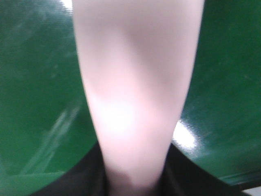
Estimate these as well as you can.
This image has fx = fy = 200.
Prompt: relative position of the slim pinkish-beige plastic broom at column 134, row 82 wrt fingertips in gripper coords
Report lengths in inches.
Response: Roughly 0.0 inches to the right, 1.9 inches up and 1.3 inches back.

